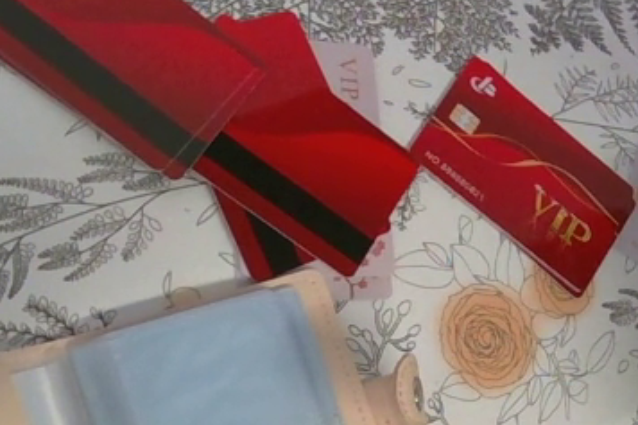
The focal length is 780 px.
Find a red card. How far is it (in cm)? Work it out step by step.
Position in the image: (495, 147)
Edge pixels: (442, 102), (610, 247)
Size in the image = √((610 - 442)² + (247 - 102)²) = 222 px
Physical size ≈ 8.7 cm
Depth = focal length · physical size / size in the image = 780 · 8.7 / 222 = 30.6 cm
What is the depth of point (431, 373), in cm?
26.8
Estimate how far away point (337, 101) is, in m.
0.271
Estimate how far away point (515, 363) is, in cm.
28.2
